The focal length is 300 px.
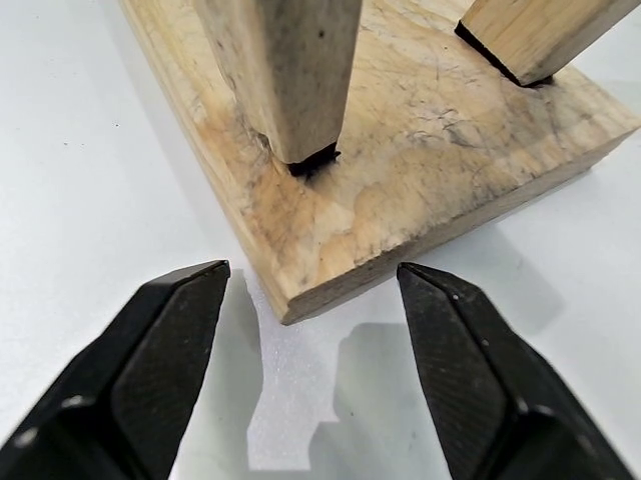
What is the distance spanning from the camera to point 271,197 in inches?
3.85

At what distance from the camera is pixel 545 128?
12.4cm

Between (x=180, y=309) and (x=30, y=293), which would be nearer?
(x=180, y=309)

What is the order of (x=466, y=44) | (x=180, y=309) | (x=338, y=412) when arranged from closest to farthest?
1. (x=180, y=309)
2. (x=338, y=412)
3. (x=466, y=44)

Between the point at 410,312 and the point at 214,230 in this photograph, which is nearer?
the point at 410,312

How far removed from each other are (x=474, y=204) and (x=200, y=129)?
99mm

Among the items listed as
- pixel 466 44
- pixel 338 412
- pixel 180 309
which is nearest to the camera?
pixel 180 309

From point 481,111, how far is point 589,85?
66mm

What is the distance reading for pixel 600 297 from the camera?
123mm

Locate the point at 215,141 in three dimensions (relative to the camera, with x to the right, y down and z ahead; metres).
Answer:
(-0.037, -0.040, 0.106)

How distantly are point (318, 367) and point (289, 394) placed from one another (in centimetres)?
1.3

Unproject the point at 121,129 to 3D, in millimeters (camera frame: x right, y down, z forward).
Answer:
(-90, -57, 137)

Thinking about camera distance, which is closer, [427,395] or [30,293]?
[427,395]

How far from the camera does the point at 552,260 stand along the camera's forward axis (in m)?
0.129

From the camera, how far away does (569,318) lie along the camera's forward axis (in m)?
0.118

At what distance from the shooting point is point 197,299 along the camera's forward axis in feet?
0.257

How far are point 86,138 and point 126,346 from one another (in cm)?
12.1

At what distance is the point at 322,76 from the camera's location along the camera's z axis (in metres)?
0.068

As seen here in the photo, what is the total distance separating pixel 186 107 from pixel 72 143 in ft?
0.198

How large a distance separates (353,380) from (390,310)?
0.029 m

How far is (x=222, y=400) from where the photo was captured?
0.096m

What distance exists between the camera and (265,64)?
6.1cm

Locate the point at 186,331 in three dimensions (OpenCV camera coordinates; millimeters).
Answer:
(-32, 18, 73)
